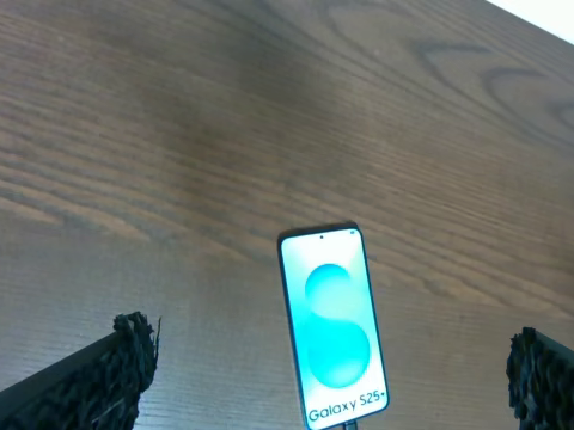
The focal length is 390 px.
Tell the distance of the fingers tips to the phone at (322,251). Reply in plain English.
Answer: The distance from the fingertips to the phone at (322,251) is 23.1 cm.
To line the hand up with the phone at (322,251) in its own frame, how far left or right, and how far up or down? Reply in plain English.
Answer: To center the phone at (322,251) on the tool axis, the gripper moves 0.8 cm left and 9.8 cm down.
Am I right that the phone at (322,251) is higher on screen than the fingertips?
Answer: Yes.
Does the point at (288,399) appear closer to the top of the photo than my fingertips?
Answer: No.
